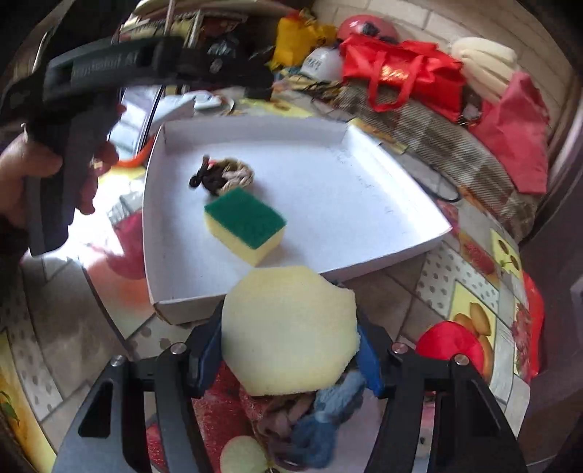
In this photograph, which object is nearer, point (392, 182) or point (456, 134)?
point (392, 182)

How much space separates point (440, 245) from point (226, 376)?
0.290 metres

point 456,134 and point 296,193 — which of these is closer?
point 296,193

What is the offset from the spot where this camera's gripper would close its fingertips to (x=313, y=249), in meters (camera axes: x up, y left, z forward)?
(0.035, -0.020, 0.068)

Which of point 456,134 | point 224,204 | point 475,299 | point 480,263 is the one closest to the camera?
point 224,204

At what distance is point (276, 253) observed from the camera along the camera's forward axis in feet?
0.610

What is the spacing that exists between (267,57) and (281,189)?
856 mm

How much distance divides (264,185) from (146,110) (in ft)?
0.637

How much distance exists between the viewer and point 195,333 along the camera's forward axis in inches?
3.30

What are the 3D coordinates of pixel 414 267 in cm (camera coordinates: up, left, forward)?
(-2.2, -13.7, 21.9)

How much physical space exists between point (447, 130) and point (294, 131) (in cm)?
46.3

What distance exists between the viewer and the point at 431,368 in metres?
0.064

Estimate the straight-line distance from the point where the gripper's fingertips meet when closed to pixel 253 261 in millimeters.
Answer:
52

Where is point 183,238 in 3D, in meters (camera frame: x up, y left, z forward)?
(0.007, 0.090, 0.175)

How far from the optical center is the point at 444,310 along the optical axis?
0.630 ft

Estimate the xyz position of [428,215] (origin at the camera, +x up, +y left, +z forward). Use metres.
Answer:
(0.038, -0.168, 0.233)

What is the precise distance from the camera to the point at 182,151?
25.3cm

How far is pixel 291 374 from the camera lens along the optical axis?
0.082 metres

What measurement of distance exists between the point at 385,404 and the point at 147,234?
8.29 inches

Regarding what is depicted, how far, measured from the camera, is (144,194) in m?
0.144

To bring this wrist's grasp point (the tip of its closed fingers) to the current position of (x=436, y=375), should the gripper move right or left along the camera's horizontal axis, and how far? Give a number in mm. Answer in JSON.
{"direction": "right", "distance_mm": 53}

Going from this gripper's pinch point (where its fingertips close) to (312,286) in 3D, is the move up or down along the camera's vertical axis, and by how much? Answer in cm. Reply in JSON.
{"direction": "up", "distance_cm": 1.8}

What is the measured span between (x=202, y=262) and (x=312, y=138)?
26.7cm

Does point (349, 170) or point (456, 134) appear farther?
point (456, 134)

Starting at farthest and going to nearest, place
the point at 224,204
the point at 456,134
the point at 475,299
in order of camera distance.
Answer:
the point at 456,134 > the point at 475,299 > the point at 224,204

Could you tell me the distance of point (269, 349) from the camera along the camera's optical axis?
0.087m

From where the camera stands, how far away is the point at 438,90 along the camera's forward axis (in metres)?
0.389
